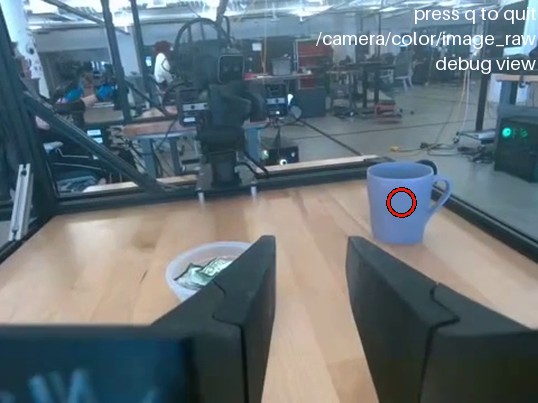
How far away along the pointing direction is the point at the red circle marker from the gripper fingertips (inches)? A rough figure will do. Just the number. 14
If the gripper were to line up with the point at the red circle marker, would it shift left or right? right
